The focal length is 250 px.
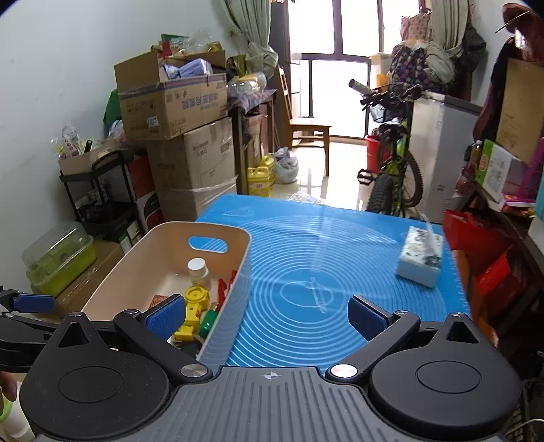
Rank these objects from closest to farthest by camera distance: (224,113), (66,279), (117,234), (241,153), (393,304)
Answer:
(393,304) < (66,279) < (117,234) < (224,113) < (241,153)

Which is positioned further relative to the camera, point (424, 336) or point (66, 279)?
point (66, 279)

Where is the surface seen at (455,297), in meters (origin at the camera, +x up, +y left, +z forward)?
(-0.116, -0.373, 0.406)

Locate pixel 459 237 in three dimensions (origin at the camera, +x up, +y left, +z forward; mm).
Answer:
(10, -819, 878)

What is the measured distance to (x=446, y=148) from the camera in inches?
43.70

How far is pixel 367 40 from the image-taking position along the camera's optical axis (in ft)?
6.954

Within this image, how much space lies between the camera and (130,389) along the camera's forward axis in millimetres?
45

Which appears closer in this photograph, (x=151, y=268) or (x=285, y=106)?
(x=151, y=268)

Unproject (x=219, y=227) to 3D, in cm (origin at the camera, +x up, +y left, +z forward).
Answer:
(2.2, 9.1, 43.5)

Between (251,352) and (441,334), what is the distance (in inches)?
13.17

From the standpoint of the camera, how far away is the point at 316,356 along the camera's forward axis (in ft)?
1.136

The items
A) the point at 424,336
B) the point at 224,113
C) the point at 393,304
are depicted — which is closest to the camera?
the point at 424,336

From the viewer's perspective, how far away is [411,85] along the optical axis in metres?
1.497

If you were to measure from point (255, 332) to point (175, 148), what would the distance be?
85.3 cm

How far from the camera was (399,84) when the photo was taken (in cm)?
113.6

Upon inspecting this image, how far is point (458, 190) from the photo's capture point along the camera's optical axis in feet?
3.591

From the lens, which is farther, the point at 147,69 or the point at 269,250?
the point at 147,69

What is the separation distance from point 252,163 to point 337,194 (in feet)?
2.157

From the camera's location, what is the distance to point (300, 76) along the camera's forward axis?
2.442 metres

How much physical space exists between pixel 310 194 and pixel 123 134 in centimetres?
128.5

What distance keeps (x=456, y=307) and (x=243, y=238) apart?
0.433 meters

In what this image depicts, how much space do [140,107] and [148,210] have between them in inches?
20.99

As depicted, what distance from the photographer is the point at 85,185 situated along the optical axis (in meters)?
1.030
